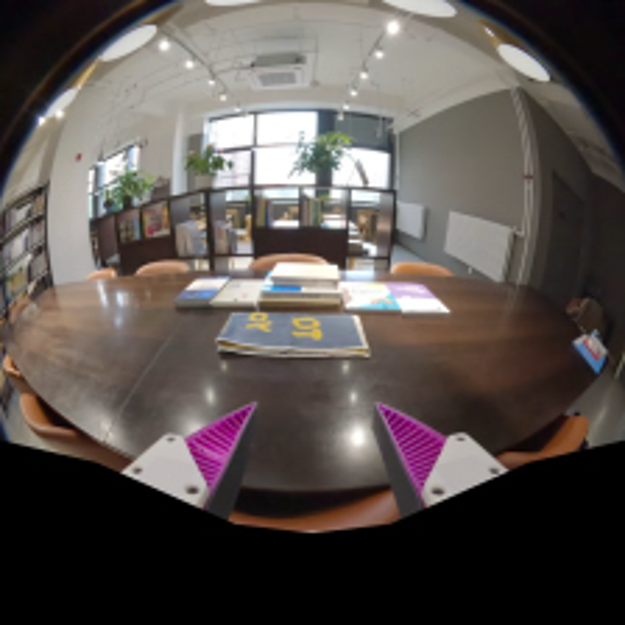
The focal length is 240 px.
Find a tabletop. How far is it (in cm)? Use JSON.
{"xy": [140, 364], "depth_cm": 48.1}
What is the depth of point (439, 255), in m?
3.799
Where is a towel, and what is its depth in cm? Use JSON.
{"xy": [291, 333], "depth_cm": 60.5}
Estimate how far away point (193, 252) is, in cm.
192.5
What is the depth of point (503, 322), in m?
0.711
